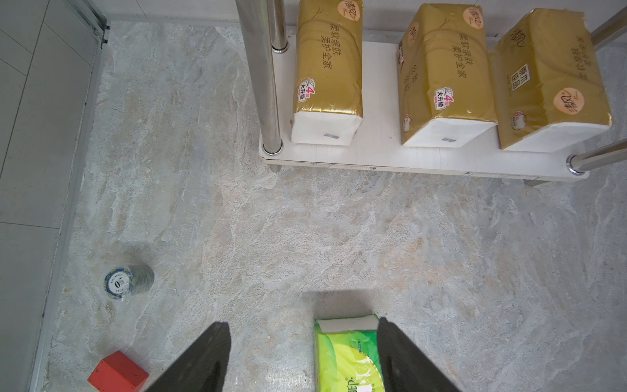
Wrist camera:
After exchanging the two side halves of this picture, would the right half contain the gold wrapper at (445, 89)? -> no
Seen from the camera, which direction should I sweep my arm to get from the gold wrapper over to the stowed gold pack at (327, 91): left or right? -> left
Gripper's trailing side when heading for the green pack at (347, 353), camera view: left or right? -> left
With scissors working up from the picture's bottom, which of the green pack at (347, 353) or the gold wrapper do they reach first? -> the green pack
